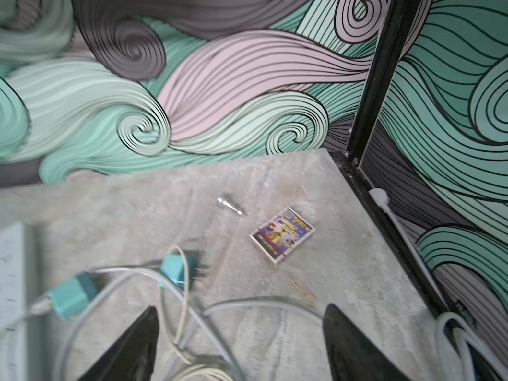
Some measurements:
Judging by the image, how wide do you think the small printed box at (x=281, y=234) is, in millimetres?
56
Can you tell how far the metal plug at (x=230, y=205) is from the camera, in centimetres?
40.6
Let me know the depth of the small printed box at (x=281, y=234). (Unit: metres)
0.355
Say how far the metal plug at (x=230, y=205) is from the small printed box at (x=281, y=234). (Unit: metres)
0.106
